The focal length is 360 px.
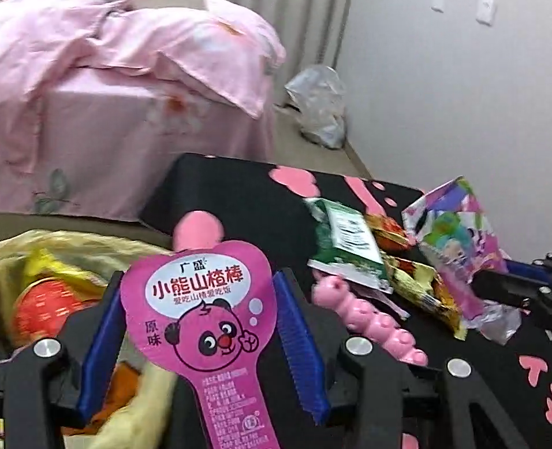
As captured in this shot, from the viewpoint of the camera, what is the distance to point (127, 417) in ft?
0.671

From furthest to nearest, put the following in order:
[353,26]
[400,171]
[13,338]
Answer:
[353,26] → [400,171] → [13,338]

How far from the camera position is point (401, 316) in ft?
1.124

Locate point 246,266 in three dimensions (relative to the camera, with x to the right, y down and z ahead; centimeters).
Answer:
(-1.0, 1.4, 12.1)

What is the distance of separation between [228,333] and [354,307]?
233mm

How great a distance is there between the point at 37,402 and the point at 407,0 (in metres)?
1.781

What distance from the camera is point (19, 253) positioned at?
27.9 centimetres

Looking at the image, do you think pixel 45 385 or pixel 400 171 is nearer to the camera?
pixel 45 385

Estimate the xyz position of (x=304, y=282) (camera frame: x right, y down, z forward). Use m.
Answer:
(0.030, 0.059, 0.361)

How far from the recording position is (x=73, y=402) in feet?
0.198

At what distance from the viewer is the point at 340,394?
75 mm

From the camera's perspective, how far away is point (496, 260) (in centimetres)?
19.7

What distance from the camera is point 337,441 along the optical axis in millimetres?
231

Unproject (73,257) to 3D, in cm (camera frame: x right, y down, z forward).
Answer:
(-19.9, 3.6, 31.2)

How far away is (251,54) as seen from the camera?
0.503 meters

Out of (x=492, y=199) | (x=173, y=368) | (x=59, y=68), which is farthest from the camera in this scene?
(x=492, y=199)

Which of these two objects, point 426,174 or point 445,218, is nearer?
point 445,218

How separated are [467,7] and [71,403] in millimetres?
1391

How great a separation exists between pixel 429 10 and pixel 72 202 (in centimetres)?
145.9

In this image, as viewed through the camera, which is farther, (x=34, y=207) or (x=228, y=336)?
(x=34, y=207)

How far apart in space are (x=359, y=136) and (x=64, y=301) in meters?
1.842

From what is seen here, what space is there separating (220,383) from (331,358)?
0.126 feet

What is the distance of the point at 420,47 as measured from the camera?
1277 mm
